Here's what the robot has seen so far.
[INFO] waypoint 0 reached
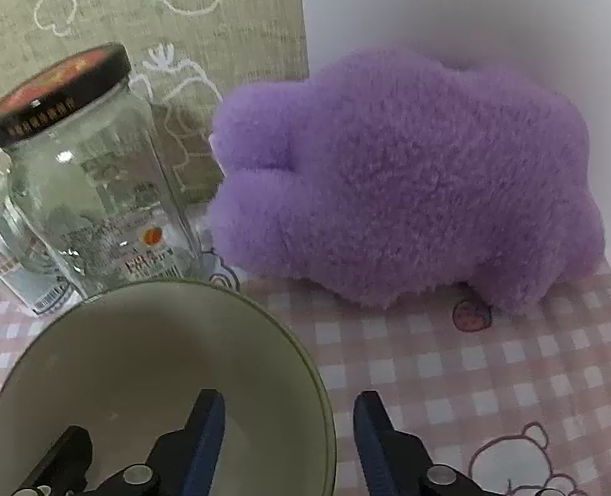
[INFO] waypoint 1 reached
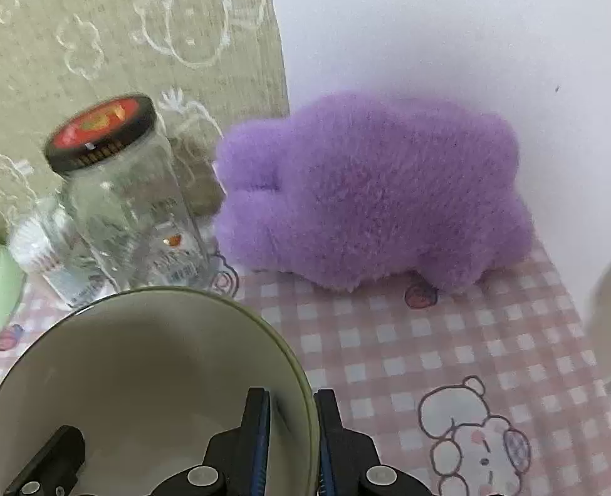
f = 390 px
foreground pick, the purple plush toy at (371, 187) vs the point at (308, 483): the point at (308, 483)
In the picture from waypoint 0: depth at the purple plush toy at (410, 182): 6.3 inches
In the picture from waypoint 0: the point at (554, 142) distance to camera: 6.2 inches
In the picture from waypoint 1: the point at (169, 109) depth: 10.8 inches
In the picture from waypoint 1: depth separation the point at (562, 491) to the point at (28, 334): 4.3 inches
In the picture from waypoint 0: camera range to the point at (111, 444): 4.9 inches
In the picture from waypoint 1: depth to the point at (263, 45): 9.7 inches
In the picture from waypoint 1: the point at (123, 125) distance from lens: 7.2 inches
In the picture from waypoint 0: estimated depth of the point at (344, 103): 6.8 inches
